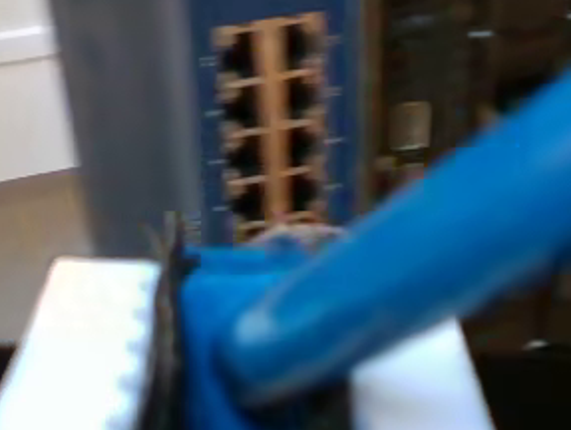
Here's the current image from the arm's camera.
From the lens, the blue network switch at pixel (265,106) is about 11.3 in away.
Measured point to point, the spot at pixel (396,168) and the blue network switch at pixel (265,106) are 1.5 in apart.
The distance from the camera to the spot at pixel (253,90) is 11.3 in.
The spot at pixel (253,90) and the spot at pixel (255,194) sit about 1.1 in from each other.
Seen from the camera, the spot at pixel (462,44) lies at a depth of 11.3 in.
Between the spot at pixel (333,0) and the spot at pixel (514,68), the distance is 1.9 in.
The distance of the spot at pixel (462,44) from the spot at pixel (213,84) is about 2.3 in.
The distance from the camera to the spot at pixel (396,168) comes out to 11.8 in.
